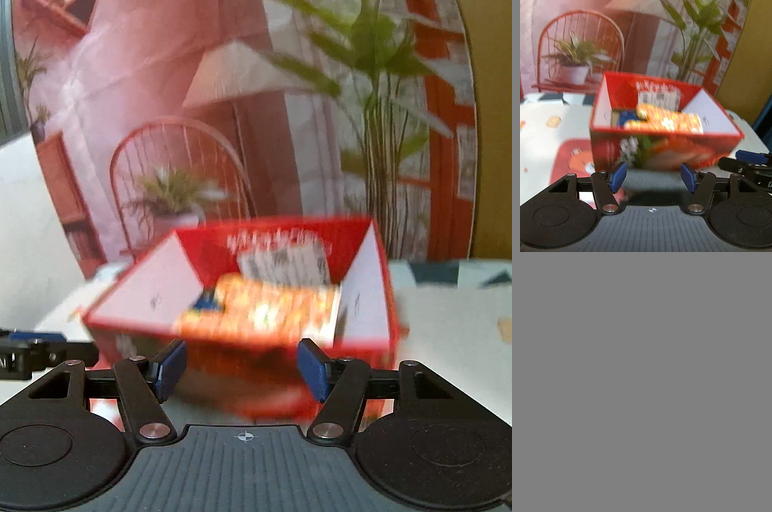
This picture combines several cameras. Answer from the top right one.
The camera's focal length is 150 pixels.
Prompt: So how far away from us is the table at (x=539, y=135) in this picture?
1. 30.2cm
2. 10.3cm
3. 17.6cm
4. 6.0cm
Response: 1

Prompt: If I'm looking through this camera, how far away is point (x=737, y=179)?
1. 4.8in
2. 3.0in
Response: 2

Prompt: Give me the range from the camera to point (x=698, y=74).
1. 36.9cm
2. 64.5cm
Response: 2

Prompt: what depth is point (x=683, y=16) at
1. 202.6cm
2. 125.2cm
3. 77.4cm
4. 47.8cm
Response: 4

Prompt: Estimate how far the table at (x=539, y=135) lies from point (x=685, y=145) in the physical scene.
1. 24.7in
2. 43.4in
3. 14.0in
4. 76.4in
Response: 3

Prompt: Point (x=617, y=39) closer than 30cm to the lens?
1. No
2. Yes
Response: 1

